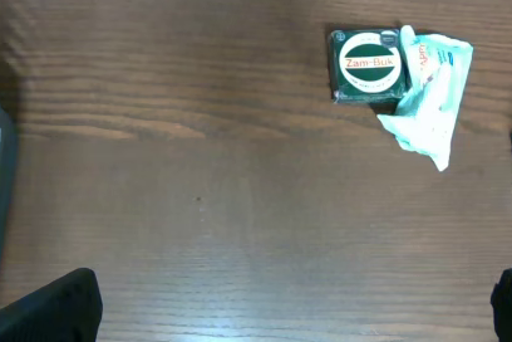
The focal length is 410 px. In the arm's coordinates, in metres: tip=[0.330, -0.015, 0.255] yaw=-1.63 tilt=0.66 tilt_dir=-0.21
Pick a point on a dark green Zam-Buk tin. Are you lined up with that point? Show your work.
Dark green Zam-Buk tin: pixel (369, 77)
Where the gripper would land, going straight down: (257, 246)
Error right in the picture ≈ 0.094 m
Error up in the picture ≈ 0.147 m
Picture right, in the arm's axes = (cos(yaw), sin(yaw)) = (cos(-1.63), sin(-1.63)) = (-0.059, -0.998)
Picture up, in the arm's axes = (-sin(yaw), cos(yaw)) = (0.998, -0.059)
Move = error right * picture right + error up * picture up = 0.094 * (-0.059, -0.998) + 0.147 * (0.998, -0.059) = (0.141, -0.102) m
Target = tip + move = (0.330, -0.015) + (0.141, -0.102) = (0.471, -0.117) m
Distance to move = sqrt(0.141^2 + (-0.102)^2) = 0.174 m
Lined up (within 0.02 m)? 0.174 >= 0.02, so no
